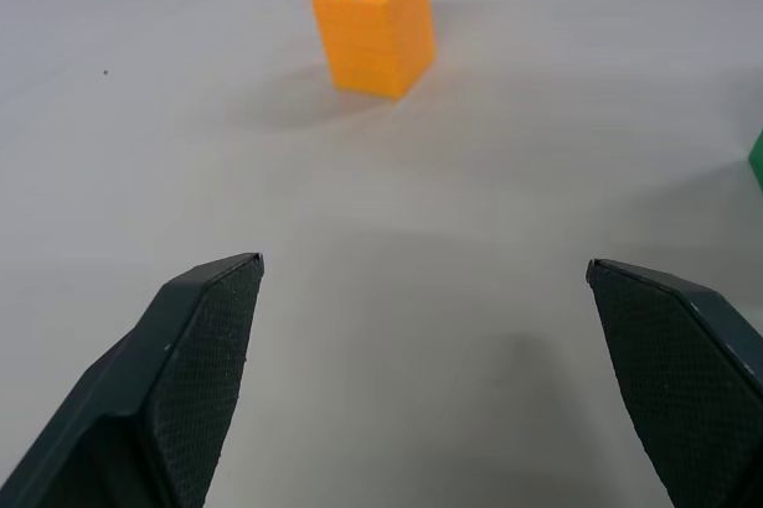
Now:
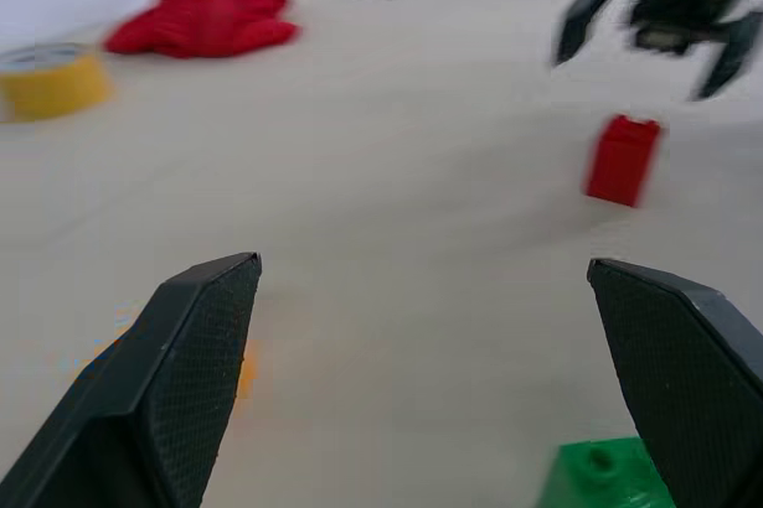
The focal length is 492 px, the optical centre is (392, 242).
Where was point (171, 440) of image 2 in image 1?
on the gripper
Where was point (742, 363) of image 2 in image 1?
on the gripper
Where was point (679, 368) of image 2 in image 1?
on the gripper
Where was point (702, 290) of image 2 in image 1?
on the gripper
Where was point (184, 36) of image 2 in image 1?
out of view
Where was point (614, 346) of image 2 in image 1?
on the gripper
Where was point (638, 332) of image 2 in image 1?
on the gripper
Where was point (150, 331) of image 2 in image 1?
on the gripper
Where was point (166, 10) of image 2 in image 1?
out of view
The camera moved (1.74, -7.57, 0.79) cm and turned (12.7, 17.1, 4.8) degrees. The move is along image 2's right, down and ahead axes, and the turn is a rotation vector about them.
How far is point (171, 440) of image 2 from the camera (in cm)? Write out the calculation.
Same point in image 1: it moves with the camera, so can't triangulate
Depth by eye ≈ 6.2 cm
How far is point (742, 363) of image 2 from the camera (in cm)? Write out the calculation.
Same point in image 1: it moves with the camera, so can't triangulate
Depth by eye ≈ 6.2 cm
